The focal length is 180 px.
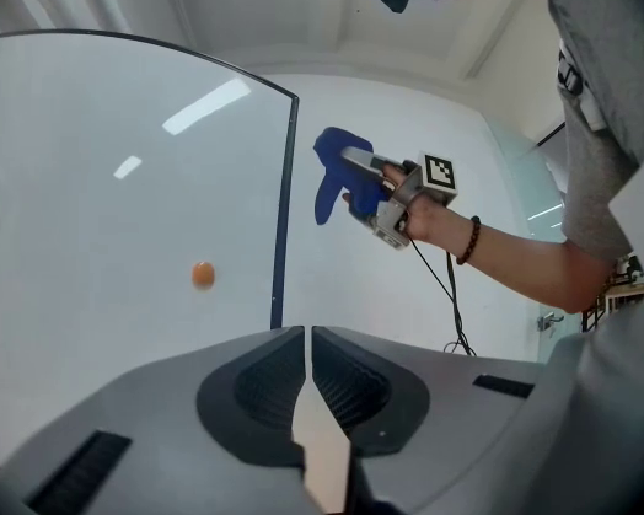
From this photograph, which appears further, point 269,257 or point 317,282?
point 317,282

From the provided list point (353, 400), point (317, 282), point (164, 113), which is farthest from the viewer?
point (317, 282)

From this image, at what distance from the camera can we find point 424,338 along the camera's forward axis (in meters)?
0.693

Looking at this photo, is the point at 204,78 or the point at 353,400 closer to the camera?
the point at 353,400

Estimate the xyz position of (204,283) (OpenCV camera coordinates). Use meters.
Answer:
(-0.162, 0.039, 0.232)

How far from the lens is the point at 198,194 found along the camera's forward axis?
0.763 feet

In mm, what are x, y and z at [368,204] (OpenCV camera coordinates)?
(77, -87, 295)

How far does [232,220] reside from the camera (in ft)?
0.874

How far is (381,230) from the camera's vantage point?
280 mm

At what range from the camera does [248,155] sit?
28.9cm

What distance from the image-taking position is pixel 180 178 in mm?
215

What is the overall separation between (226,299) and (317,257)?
1.527 feet

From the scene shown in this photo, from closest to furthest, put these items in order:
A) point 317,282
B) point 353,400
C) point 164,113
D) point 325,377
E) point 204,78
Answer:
point 353,400 → point 325,377 → point 164,113 → point 204,78 → point 317,282

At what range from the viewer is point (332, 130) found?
10.36 inches

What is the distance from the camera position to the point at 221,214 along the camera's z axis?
255 mm

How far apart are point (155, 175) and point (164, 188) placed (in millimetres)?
25

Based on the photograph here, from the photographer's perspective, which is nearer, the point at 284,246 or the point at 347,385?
the point at 347,385

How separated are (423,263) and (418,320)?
0.766 feet

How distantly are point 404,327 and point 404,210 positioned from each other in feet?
1.930

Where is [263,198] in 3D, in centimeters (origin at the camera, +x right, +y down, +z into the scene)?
(-10.2, -10.2, 30.4)

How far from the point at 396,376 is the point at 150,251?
0.926ft

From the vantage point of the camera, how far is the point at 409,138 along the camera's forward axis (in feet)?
2.800

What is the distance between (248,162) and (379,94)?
3.934 ft
